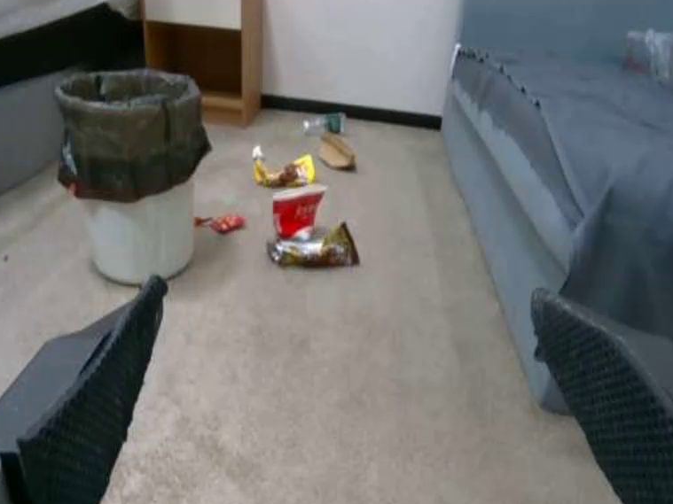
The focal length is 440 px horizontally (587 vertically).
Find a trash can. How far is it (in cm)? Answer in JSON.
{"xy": [136, 143], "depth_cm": 72.3}
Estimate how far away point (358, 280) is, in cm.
92.0
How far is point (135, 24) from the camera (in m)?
1.654
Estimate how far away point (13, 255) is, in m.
0.891
